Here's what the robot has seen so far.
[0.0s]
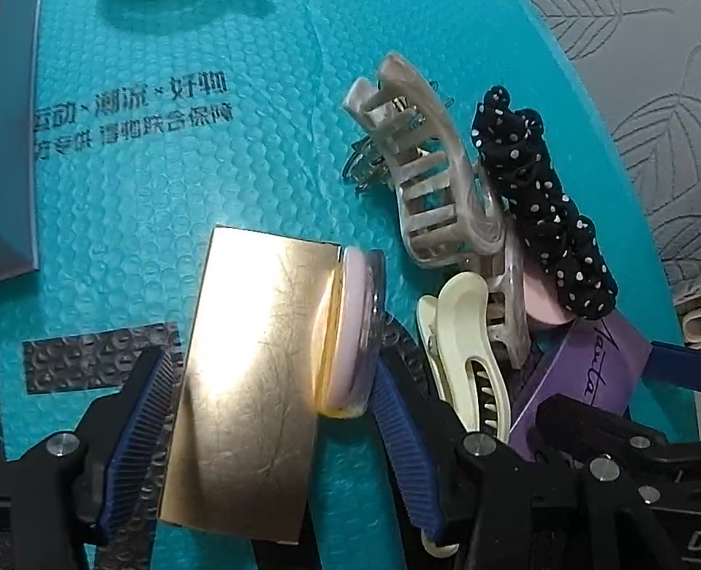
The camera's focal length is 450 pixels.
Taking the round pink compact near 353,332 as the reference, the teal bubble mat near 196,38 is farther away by 0.093 m.
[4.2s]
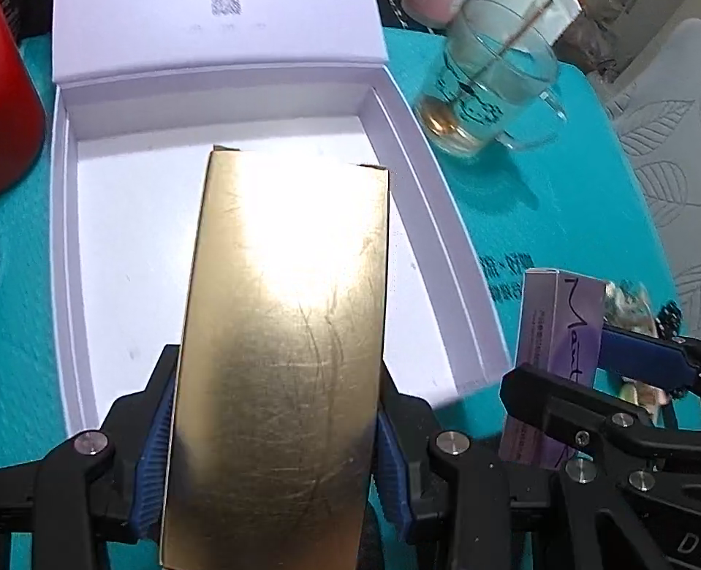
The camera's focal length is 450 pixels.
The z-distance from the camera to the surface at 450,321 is 0.279 m.
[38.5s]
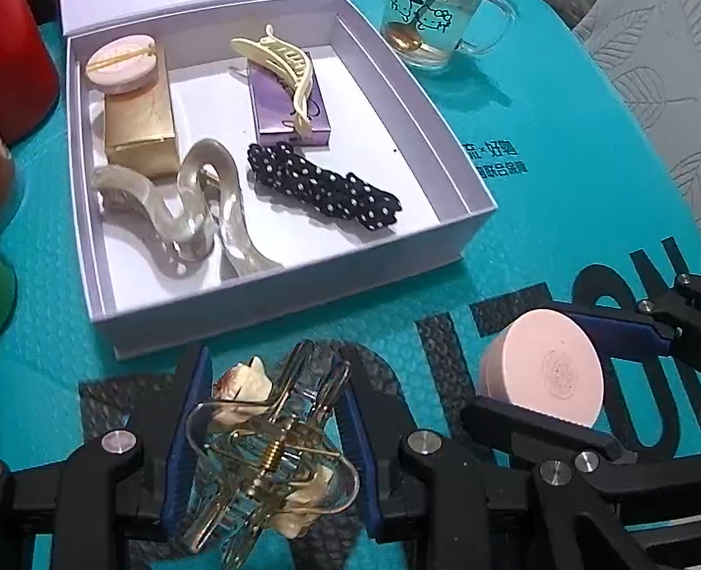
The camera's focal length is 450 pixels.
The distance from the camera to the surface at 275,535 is 0.201 m.
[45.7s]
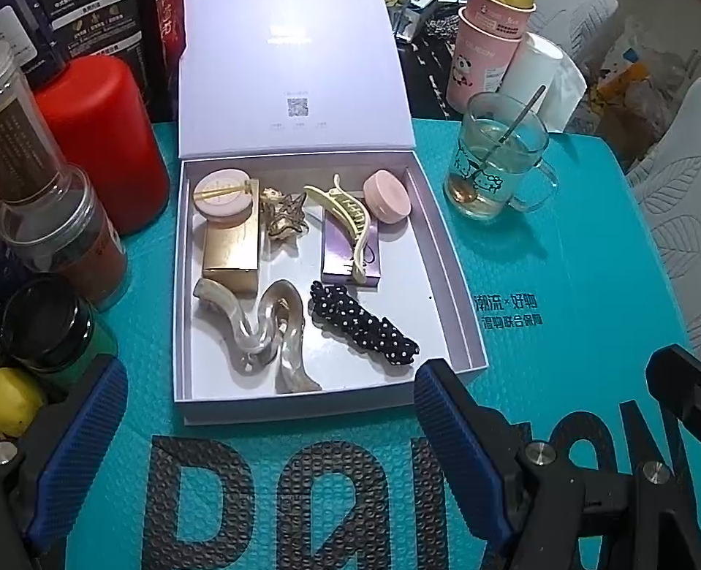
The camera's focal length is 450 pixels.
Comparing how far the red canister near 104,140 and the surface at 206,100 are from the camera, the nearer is the red canister near 104,140.
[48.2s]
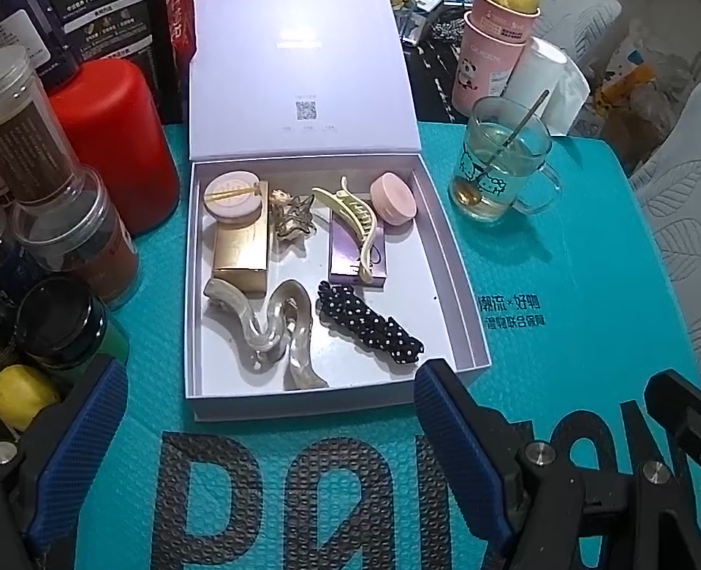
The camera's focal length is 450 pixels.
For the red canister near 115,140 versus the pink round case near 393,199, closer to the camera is the red canister.
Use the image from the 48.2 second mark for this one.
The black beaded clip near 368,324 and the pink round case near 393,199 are 0.124 m apart.
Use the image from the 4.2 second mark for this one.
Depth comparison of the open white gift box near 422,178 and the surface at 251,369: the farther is the open white gift box near 422,178.
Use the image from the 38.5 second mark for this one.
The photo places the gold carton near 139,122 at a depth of 0.232 m.
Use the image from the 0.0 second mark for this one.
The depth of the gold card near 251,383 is 0.116 m.
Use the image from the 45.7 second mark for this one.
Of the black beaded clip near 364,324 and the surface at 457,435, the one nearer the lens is the surface at 457,435.
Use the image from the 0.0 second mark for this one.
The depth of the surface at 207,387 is 0.115 m.
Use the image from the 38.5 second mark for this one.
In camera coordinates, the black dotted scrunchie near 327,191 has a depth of 0.264 m.
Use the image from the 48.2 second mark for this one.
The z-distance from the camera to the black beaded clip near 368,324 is 0.359 m.
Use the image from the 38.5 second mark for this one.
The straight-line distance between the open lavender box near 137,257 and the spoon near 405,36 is 0.283 m.
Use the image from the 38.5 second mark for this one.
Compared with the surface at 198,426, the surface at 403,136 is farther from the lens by 0.212 m.
